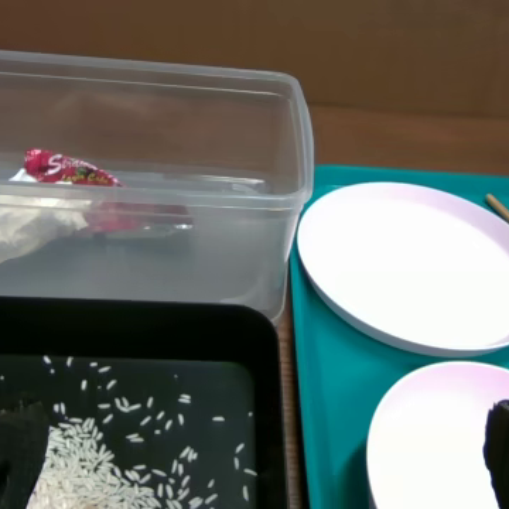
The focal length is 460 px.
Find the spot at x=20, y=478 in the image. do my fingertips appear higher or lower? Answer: In the image, the fingertips appear higher than the spot at x=20, y=478.
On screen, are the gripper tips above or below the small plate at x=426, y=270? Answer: In the shot, the gripper tips are below the small plate at x=426, y=270.
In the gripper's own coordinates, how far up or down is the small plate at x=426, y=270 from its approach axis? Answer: Move 9.2 cm down.
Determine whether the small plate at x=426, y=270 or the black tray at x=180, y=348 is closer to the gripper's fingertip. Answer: The black tray sits closer.
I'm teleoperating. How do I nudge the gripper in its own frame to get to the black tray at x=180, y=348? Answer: You'd move 5.2 cm left, 9.5 cm down and 14.7 cm forward.
